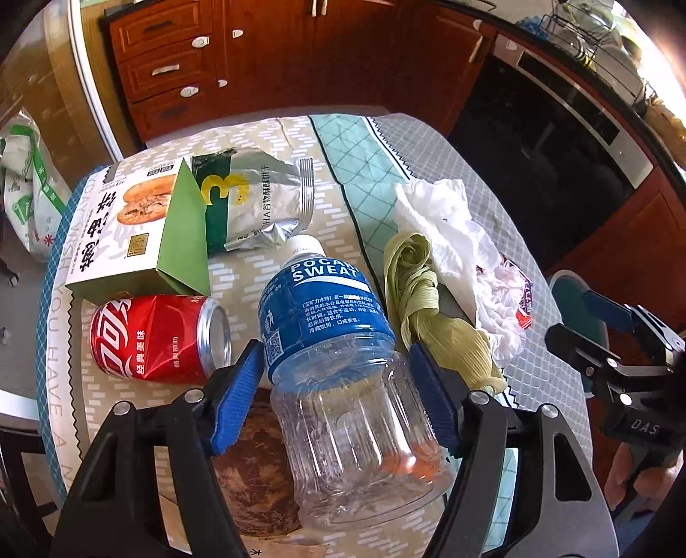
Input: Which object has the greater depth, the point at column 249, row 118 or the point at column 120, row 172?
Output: the point at column 249, row 118
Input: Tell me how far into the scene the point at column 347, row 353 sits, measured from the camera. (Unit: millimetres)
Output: approximately 100 mm
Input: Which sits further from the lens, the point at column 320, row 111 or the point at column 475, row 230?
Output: the point at column 320, row 111
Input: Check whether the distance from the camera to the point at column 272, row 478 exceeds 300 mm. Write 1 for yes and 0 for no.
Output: 0
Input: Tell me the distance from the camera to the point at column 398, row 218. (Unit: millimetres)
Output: approximately 178 mm
